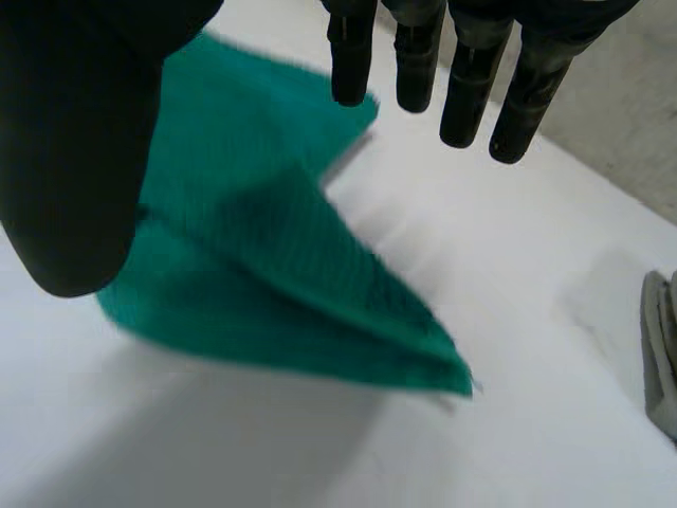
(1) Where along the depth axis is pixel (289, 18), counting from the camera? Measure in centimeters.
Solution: 48.2 centimeters.
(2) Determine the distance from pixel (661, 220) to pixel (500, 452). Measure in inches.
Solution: 20.7 inches.
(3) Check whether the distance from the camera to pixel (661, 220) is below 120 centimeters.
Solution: Yes.
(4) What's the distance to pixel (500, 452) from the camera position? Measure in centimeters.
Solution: 18.8 centimeters.
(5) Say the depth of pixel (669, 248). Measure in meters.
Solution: 0.479 meters.
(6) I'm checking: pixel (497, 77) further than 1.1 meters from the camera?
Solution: No.
